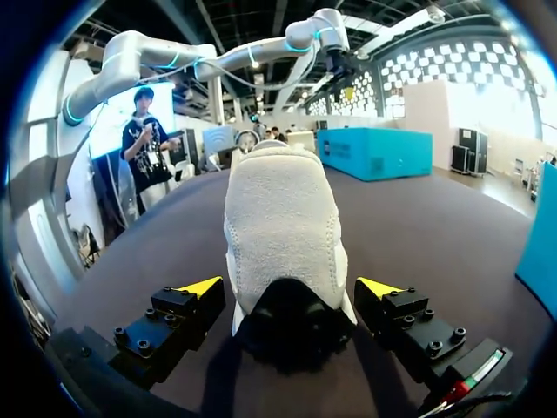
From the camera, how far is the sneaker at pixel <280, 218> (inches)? 2.5
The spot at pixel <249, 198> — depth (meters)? 0.066
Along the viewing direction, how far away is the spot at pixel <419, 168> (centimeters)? 46.1
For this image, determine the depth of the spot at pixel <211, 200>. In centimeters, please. 43.6
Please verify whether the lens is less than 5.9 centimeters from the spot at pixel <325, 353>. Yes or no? No.
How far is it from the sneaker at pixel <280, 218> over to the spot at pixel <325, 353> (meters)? 0.104
